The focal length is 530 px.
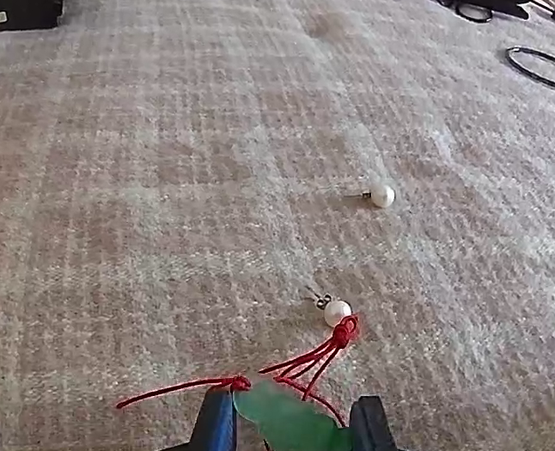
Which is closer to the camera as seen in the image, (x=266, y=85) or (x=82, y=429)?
(x=82, y=429)

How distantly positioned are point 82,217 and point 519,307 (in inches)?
6.33

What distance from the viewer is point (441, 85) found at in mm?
300

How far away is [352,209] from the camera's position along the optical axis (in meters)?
0.203

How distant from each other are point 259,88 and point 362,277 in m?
0.129

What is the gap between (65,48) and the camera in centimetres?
28.1

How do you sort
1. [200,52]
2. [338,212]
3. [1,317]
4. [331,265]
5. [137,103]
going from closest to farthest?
[1,317] < [331,265] < [338,212] < [137,103] < [200,52]

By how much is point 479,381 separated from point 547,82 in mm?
279

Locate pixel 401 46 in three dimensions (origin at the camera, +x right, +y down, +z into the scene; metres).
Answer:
(0.083, -0.122, 0.339)

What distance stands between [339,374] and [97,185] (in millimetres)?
115

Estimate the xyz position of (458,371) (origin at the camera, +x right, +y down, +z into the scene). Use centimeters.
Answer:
(5.6, 4.5, 15.4)

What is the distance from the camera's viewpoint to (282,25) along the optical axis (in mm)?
335

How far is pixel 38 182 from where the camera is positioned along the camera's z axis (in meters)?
0.193

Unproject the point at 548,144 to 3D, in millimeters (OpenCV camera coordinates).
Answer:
(154, -49, 272)

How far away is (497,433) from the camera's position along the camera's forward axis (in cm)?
13.9

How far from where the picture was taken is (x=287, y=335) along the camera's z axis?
0.156 m

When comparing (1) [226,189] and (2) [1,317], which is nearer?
(2) [1,317]

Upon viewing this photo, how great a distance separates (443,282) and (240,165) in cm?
9.2

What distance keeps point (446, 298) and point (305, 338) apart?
55mm

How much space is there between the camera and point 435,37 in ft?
1.208

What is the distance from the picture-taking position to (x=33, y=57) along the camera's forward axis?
27.2 cm

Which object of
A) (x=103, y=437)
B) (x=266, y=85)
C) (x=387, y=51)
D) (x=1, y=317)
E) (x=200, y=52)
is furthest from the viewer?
(x=387, y=51)

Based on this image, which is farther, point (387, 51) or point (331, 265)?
point (387, 51)
